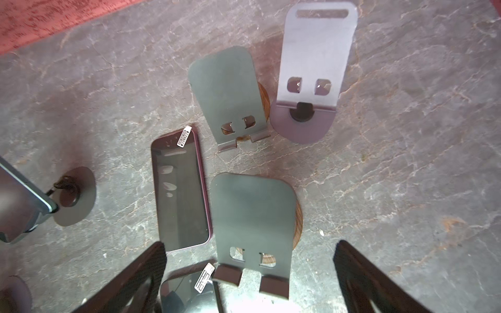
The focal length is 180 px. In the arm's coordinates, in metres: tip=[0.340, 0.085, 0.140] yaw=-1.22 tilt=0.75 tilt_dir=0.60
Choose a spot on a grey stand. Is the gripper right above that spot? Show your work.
Grey stand: at (253, 205)
Going straight down, the gripper lands at: (260, 234)
Gap right in the picture: about -0.003 m
Gap up in the picture: about 0.021 m
Picture right, in the arm's axes = (cos(yaw), sin(yaw)) = (cos(-1.22), sin(-1.22)) = (0.344, -0.939)
Picture up, in the arm's axes = (-sin(yaw), cos(yaw)) = (0.939, 0.344)
Move = gap right * picture right + gap up * picture up = -0.003 * (0.344, -0.939) + 0.021 * (0.939, 0.344) = (0.019, 0.010) m
Target = tip + move = (0.340, 0.085) + (0.019, 0.010) = (0.359, 0.095) m
Distance to move = sqrt(0.019^2 + 0.010^2) = 0.021 m
Lined up (within 0.02 m)? 0.021 >= 0.02, so no
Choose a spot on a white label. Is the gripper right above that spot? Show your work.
White label: at (209, 269)
Going straight down, the gripper lands at: (260, 234)
Gap right in the picture: about -0.071 m
Gap up in the picture: about -0.048 m
Picture right, in the arm's axes = (cos(yaw), sin(yaw)) = (cos(-1.22), sin(-1.22)) = (0.344, -0.939)
Picture up, in the arm's axes = (-sin(yaw), cos(yaw)) = (0.939, 0.344)
Move = gap right * picture right + gap up * picture up = -0.071 * (0.344, -0.939) + (-0.048) * (0.939, 0.344) = (-0.069, 0.050) m
Target = tip + move = (0.340, 0.085) + (-0.069, 0.050) = (0.271, 0.135) m
Distance to move = sqrt((-0.069)^2 + 0.050^2) = 0.085 m
Lined up (within 0.02 m)? 0.085 >= 0.02, so no
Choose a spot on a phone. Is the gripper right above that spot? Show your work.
Phone: at (183, 215)
Going straight down, the gripper lands at: (260, 234)
Gap right in the picture: about -0.110 m
Gap up in the picture: about 0.008 m
Picture right, in the arm's axes = (cos(yaw), sin(yaw)) = (cos(-1.22), sin(-1.22)) = (0.344, -0.939)
Picture up, in the arm's axes = (-sin(yaw), cos(yaw)) = (0.939, 0.344)
Move = gap right * picture right + gap up * picture up = -0.110 * (0.344, -0.939) + 0.008 * (0.939, 0.344) = (-0.030, 0.106) m
Target = tip + move = (0.340, 0.085) + (-0.030, 0.106) = (0.310, 0.191) m
Distance to move = sqrt((-0.030)^2 + 0.106^2) = 0.110 m
Lined up (within 0.02 m)? 0.110 >= 0.02, so no
